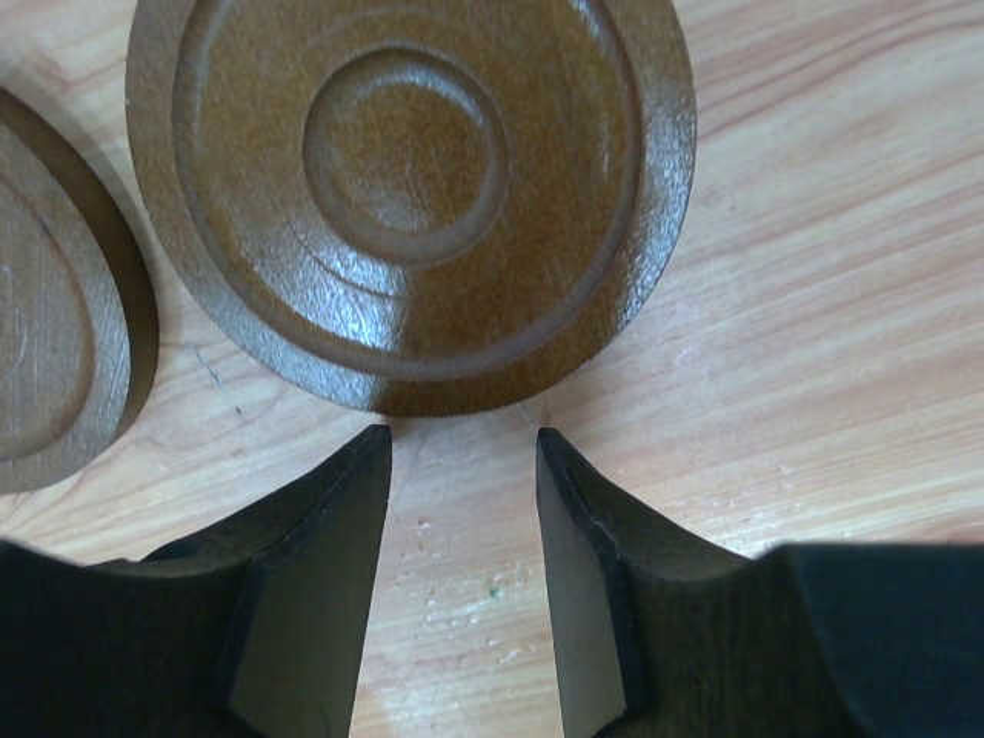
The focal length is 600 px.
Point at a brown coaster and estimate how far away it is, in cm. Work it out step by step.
Pixel: (422, 200)
Opposite edges: (148, 207), (684, 207)
Apparent size = 684 - 148 = 536 px
True size ≈ 10.9 cm
Distance from the camera = focal length · true size / apparent size = 600 · 10.9 / 536 = 12.2 cm
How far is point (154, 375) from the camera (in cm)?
15.2
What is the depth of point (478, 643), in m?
0.182
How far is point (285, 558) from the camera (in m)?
0.073
